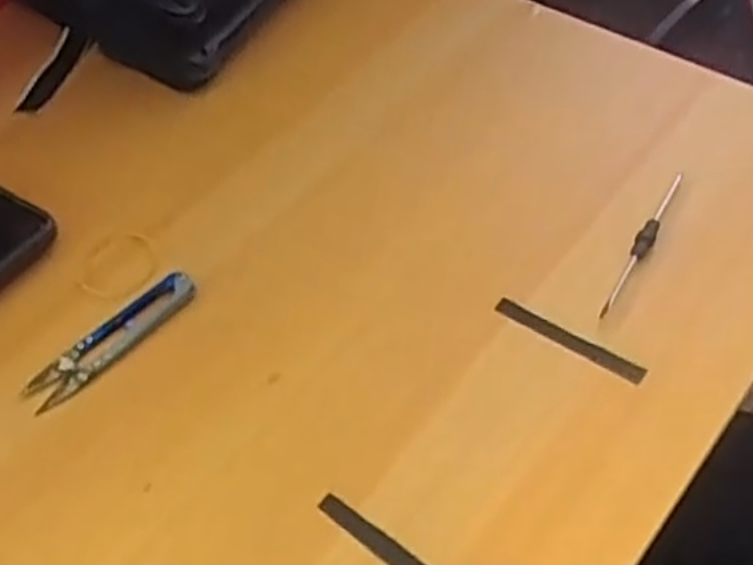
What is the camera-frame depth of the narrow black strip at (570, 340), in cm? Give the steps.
Opposite edges: (496, 302), (643, 379)
Actual span parallel to the image plane ≈ 8.5 cm
Span in pixels = √((643 − 496)² + (379 − 302)²) = 166 px
Focal length ≈ 900 px
Depth = focal length × actual span / span in pixels = 900 × 8.5 / 166 = 46.1 cm
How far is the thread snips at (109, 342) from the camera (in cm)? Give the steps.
Opposite edges: (30, 397), (190, 277)
Actual span parallel to the image plane ≈ 10.5 cm
Span in pixels = √((190 − 30)² + (397 − 277)²) = 200 px
Depth = focal length × actual span / span in pixels = 900 × 10.5 / 200 = 47.2 cm
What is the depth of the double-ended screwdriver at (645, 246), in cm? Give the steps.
Opposite edges: (678, 173), (608, 313)
Actual span parallel to the image plane ≈ 8.5 cm
Span in pixels = √((678 − 608)² + (313 − 173)²) = 157 px
Depth = focal length × actual span / span in pixels = 900 × 8.5 / 157 = 48.7 cm
